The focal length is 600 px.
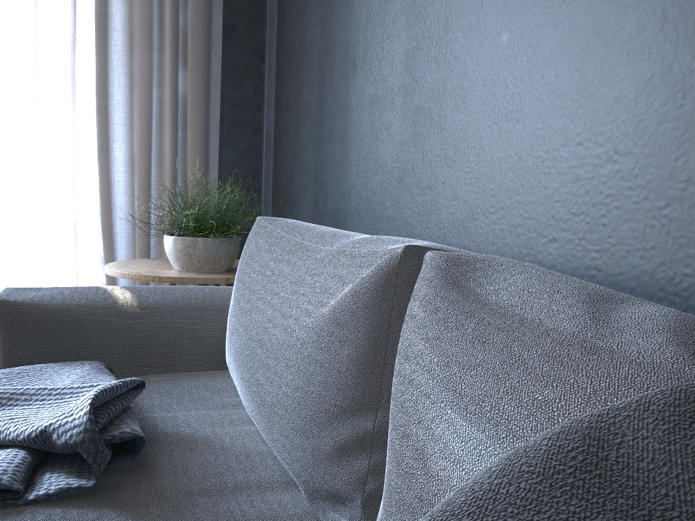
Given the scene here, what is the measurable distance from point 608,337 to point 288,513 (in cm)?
55

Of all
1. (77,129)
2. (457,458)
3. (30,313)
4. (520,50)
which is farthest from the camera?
(77,129)

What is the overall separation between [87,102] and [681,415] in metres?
2.54

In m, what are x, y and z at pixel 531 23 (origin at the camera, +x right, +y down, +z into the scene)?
(0.29, -0.39, 0.95)

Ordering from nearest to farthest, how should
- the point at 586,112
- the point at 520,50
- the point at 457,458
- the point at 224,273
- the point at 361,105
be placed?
1. the point at 457,458
2. the point at 586,112
3. the point at 520,50
4. the point at 361,105
5. the point at 224,273

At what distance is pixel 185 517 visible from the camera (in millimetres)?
793

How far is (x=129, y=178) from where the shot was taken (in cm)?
252

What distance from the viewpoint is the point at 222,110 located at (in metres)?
2.78

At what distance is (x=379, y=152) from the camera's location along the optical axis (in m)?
1.53

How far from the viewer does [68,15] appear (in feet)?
7.80

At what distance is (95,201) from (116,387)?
1717 millimetres

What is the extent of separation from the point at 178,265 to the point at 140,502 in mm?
1091

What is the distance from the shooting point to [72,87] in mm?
2391

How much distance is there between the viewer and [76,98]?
7.81 feet

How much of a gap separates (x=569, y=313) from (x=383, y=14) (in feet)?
4.06

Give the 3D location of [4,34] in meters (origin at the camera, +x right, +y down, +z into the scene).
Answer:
(-1.29, -0.89, 2.27)

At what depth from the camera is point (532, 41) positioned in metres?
0.95

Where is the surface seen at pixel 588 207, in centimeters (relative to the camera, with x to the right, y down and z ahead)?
(33, -9, 83)

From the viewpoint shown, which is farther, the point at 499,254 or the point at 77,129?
the point at 77,129

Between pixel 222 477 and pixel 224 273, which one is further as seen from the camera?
pixel 224 273

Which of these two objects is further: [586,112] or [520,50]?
[520,50]

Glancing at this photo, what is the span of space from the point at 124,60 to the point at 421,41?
1.61 m

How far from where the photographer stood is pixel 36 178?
7.87ft
